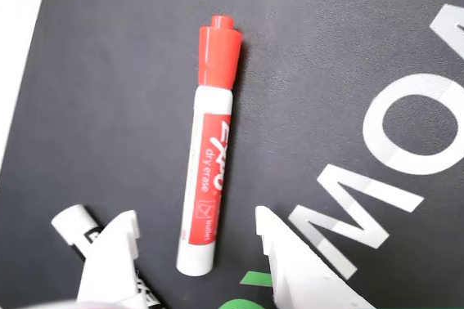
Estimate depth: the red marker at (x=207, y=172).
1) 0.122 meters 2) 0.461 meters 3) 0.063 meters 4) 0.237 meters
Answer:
1
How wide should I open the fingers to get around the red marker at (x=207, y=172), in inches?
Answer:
0.9 inches
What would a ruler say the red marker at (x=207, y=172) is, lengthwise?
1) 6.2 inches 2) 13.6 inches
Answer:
1
